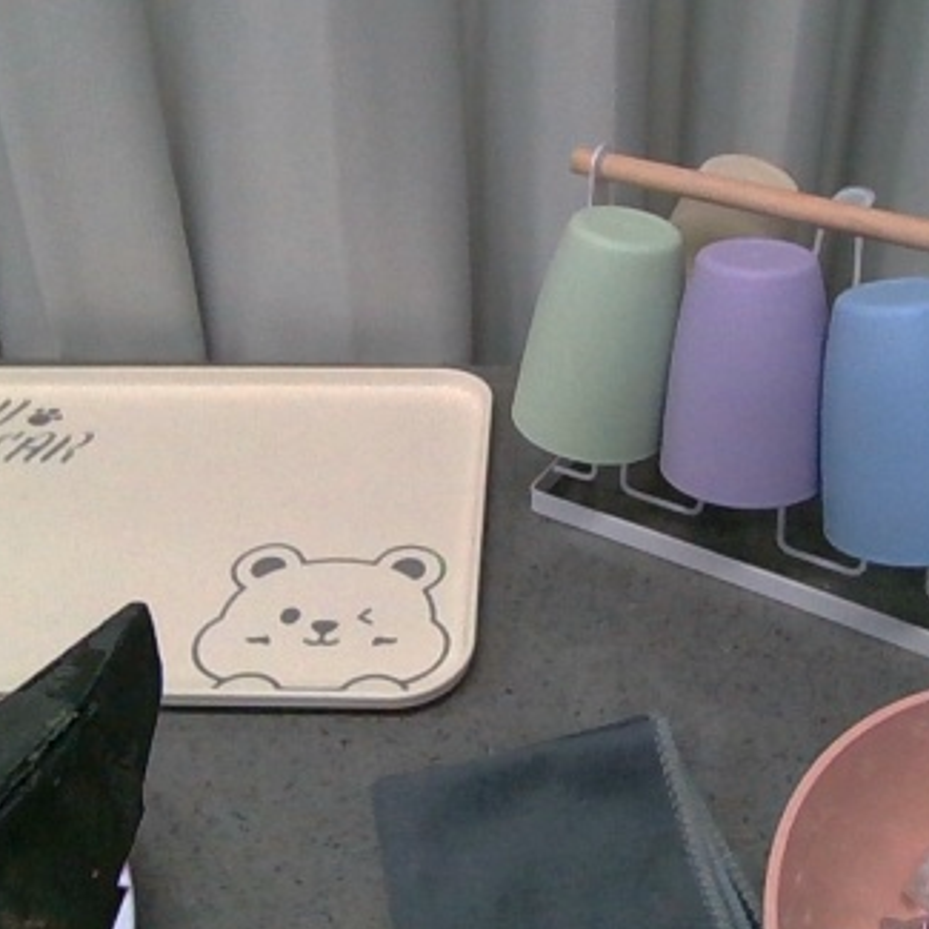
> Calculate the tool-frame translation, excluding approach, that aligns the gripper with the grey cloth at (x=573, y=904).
Right by 1.2 cm, then down by 28.7 cm.
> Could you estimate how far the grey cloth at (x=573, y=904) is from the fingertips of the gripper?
33.6 cm.
